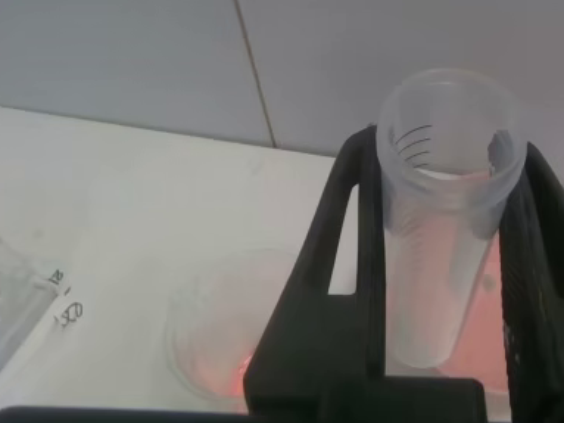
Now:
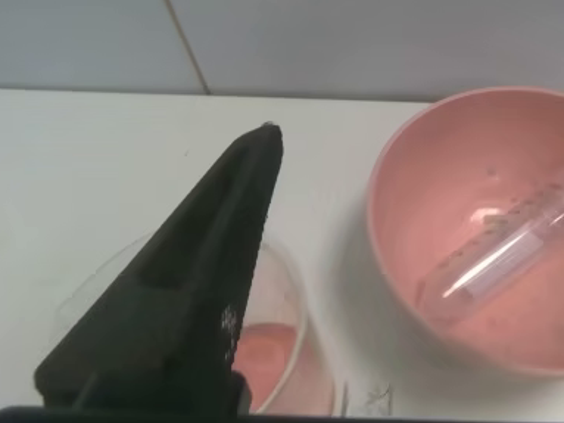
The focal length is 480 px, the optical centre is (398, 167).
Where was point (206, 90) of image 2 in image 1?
[274, 143]
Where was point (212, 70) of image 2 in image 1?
[281, 130]
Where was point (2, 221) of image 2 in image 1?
[114, 229]
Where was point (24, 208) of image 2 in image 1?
[130, 221]
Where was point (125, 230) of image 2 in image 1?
[202, 247]
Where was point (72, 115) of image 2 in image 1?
[172, 152]
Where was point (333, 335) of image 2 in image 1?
hidden
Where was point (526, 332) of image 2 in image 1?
[493, 368]
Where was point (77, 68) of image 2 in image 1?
[181, 117]
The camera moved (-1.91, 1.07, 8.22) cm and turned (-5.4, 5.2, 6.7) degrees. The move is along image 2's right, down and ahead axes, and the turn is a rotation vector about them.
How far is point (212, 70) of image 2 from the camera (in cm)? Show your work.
Same point in image 1: (281, 130)
Lens distortion: small
Corrected for the turn = (281, 130) rotated by (5.4, -5.2, -6.7) degrees = (226, 100)
Disparity in y = 100 - 70 = 30 px
Pixels from centre = 100 - 167 = -67 px
Depth = (focal length * move down - pixels from centre * move ahead) / disparity = (480 * 1.07 - (-67) * 8.22) / 30 = (513.6 - (-550.74)) / 30 = 1064.34 / 30 = 35.5 cm
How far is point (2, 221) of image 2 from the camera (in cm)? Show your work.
Same point in image 1: (114, 229)
Lens distortion: too large to triangulate
Estimated depth ~ 29.5 cm
